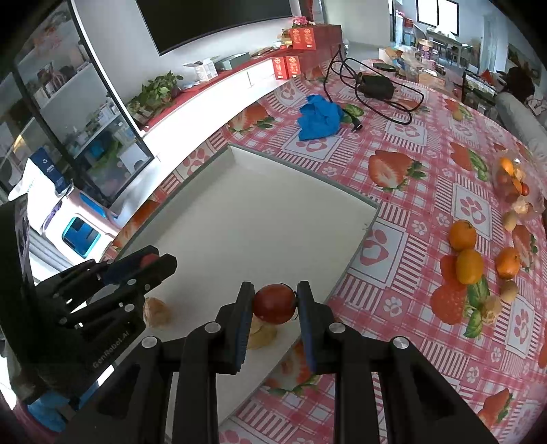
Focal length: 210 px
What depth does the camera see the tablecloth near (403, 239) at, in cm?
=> 18.9 cm.
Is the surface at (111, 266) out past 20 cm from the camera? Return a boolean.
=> False
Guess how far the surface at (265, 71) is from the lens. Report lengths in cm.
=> 165.8 cm.
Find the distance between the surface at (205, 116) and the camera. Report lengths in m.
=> 1.458 m.
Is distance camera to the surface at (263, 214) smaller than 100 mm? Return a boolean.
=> False
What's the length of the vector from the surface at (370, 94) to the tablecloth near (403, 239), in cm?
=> 33.8 cm.
